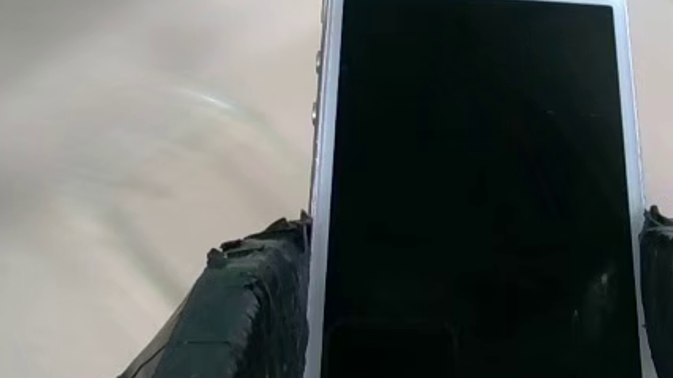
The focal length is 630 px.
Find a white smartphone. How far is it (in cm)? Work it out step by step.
Location: (479, 245)
Edge pixels: (313, 247), (637, 247)
Span in the image = 637 - 313 = 324 px
Actual span ≈ 5.1 cm
Depth = focal length * actual span / span in the image = 630 * 5.1 / 324 = 9.9 cm
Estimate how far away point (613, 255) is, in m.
0.097
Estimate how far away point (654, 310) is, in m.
0.092
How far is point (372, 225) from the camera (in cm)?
9.7
